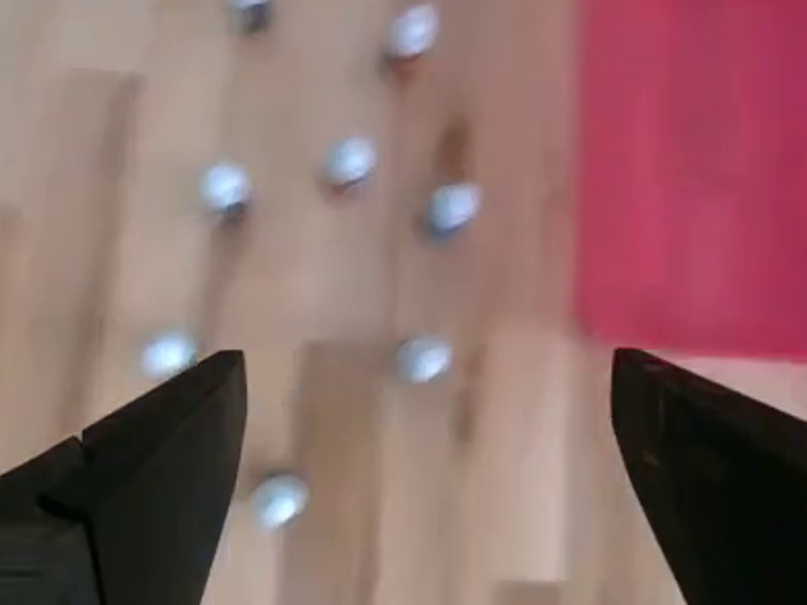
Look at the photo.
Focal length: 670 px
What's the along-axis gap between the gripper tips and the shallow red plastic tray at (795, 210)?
Roughly 9.7 in.
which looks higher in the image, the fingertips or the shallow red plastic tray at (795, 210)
The shallow red plastic tray at (795, 210).
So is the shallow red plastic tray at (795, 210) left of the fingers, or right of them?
Right.
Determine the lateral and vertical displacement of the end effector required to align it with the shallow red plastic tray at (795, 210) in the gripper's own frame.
Right by 8.5 in / down by 1.7 in.
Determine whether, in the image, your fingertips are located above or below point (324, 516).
Above.
